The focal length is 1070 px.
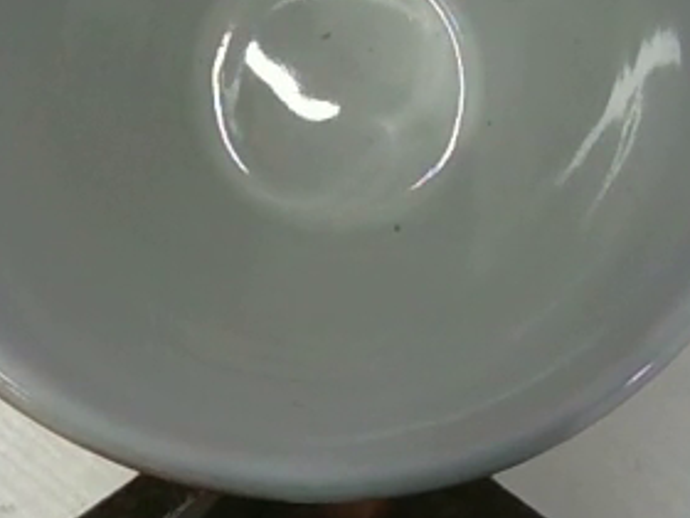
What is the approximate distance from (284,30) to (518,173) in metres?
0.03

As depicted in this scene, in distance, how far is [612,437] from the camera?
203 mm

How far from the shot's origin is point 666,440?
0.665 feet

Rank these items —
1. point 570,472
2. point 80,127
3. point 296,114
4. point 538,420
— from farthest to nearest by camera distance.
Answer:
point 570,472
point 296,114
point 80,127
point 538,420

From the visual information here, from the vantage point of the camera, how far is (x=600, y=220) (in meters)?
0.10

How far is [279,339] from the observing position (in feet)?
0.35

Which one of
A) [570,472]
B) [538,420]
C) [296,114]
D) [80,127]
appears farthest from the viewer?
[570,472]

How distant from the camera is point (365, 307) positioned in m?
0.11

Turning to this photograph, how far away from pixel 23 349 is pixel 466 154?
5.6 centimetres

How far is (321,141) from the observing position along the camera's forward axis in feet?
0.42

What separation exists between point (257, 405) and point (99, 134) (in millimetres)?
35

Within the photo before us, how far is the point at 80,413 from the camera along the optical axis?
8.6 centimetres

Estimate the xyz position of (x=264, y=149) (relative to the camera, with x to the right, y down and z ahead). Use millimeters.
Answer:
(-9, -13, 127)

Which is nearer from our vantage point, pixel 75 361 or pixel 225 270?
pixel 75 361

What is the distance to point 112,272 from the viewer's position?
0.10 metres

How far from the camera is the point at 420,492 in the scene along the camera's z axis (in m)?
0.10

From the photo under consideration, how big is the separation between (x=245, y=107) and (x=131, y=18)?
0.74 inches

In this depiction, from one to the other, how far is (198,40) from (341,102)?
0.02 m

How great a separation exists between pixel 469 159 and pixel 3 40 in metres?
0.05

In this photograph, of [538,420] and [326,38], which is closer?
[538,420]

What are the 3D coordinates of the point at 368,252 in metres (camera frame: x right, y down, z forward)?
(0.003, -0.001, 0.119)

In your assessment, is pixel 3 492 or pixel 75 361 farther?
pixel 3 492

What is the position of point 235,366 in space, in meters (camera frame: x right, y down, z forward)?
(-0.010, 0.010, 0.100)
